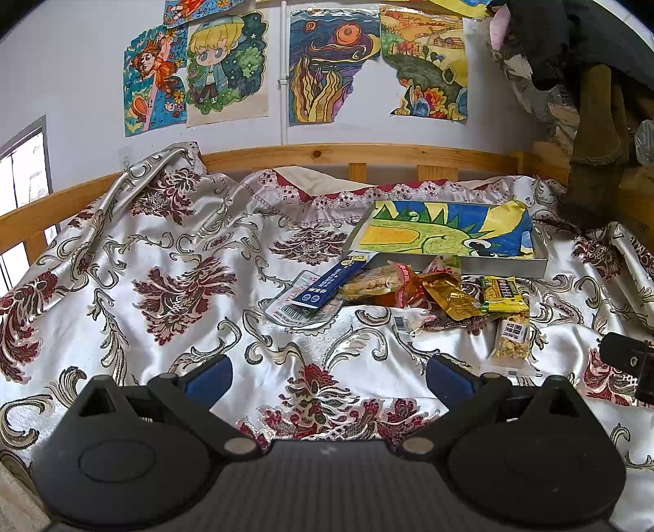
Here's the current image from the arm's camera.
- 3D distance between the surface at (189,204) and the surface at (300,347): 45 centimetres
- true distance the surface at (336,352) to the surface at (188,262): 32 centimetres
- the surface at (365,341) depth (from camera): 31 centimetres
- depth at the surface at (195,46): 63 centimetres
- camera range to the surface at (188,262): 48 centimetres
